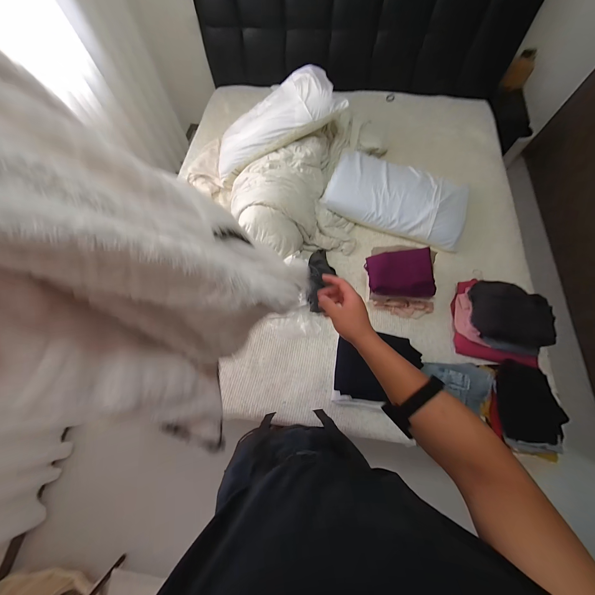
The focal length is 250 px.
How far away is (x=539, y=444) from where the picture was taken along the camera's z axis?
0.820m

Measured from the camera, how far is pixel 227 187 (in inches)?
51.39

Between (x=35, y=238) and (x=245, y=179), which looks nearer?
(x=35, y=238)

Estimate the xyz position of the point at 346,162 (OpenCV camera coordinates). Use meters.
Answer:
(0.248, -0.678, 1.275)

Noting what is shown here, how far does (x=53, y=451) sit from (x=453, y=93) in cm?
304.3

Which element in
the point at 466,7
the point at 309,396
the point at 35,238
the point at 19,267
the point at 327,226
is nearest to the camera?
the point at 35,238

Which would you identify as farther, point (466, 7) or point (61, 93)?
point (466, 7)

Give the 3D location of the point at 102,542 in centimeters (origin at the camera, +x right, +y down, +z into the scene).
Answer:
(-92.0, 115.5, 119.6)

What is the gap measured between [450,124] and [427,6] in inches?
23.01

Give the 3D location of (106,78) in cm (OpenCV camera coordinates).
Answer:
(-97.6, -111.5, 129.4)

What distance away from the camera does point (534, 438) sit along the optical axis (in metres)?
0.853

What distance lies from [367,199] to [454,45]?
3.735 ft

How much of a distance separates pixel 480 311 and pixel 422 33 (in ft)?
5.175

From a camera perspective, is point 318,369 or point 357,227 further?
point 357,227

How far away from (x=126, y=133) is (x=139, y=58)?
430 mm

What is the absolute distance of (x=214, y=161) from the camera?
1.366m

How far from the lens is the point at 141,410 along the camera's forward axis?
29.8cm

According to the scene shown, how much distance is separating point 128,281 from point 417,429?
1.406 ft

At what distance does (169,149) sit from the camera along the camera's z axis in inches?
70.50

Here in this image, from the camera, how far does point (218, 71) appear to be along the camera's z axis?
1.675 metres

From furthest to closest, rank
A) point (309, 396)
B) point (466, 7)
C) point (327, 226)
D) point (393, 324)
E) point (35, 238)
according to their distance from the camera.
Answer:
point (466, 7)
point (327, 226)
point (393, 324)
point (309, 396)
point (35, 238)

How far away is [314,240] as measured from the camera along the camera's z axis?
1161 millimetres

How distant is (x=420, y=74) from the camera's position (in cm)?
154.5
